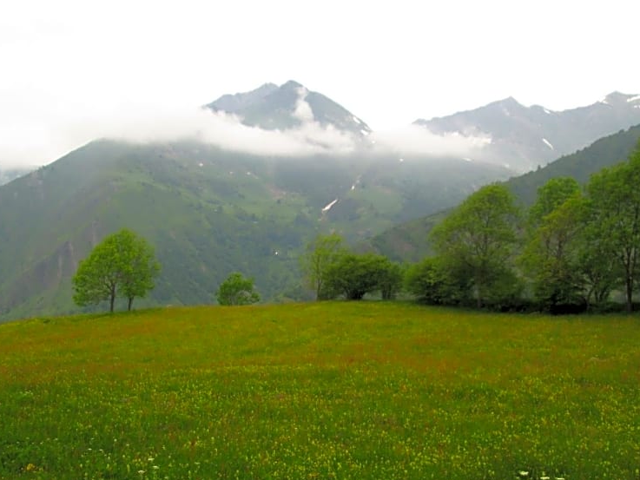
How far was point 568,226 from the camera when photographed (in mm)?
58756

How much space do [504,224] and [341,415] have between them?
190ft

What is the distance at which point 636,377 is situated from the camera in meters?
22.7

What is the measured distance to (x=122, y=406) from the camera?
54.0 feet

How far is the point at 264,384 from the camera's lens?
2151 cm

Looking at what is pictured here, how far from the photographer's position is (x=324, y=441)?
13.6m

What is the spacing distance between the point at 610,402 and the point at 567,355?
461 inches

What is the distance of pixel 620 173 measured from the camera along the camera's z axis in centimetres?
5435

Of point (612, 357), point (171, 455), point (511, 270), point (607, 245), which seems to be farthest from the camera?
point (511, 270)

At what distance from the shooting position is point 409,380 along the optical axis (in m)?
22.7

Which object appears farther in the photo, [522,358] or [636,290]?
[636,290]

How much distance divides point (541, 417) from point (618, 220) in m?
46.3

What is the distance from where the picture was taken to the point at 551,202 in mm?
66940

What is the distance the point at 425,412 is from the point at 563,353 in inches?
689

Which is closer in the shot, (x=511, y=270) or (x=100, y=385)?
(x=100, y=385)

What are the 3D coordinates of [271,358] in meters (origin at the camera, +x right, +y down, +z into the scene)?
(-3.24, 7.84, 29.89)

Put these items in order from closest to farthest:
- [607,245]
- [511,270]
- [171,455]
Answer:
[171,455] → [607,245] → [511,270]

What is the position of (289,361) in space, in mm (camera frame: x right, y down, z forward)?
(-1953, 7653, 28595)

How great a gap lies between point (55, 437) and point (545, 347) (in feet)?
101

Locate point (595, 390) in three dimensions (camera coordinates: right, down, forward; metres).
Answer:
(11.99, 6.58, 20.53)

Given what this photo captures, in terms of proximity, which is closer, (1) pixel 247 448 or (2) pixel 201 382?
(1) pixel 247 448

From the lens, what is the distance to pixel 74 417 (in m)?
14.9

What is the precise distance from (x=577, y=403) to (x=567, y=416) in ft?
7.26
